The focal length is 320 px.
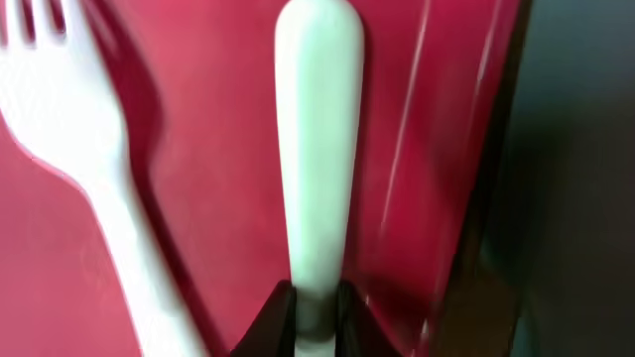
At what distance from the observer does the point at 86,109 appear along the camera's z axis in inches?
3.23

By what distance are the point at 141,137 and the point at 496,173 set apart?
100mm

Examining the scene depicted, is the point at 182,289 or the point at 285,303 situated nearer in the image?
the point at 285,303

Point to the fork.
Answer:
(89, 139)

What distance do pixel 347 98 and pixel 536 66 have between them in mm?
52

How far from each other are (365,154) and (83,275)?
3.52 inches

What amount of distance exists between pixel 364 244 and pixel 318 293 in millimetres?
19

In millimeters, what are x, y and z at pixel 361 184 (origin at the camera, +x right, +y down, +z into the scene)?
(13, 2, 88)

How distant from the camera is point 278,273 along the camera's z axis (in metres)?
0.095

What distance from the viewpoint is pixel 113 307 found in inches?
3.84

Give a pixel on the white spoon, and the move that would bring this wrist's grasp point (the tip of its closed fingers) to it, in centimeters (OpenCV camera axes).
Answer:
(317, 149), offset (0.1, -4.2, -1.1)

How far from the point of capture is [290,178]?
86 mm

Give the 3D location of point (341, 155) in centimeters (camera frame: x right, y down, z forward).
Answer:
(0.7, -0.6, 8.5)

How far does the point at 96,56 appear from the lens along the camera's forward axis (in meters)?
0.081

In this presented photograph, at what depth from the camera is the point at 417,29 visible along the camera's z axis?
0.265ft

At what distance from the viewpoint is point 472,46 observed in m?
0.081

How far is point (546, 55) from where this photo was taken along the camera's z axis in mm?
85

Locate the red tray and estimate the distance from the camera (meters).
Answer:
(198,218), 0.092 meters
